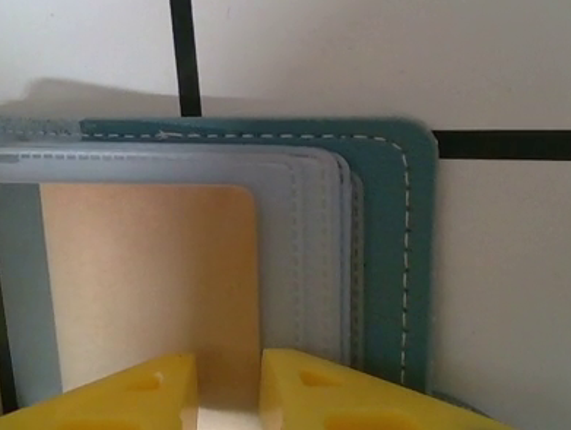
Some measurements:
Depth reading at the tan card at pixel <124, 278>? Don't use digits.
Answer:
nine centimetres
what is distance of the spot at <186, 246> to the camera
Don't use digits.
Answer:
nine centimetres
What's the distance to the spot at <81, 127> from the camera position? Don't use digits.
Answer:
ten centimetres
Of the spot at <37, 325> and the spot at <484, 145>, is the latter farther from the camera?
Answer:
nope
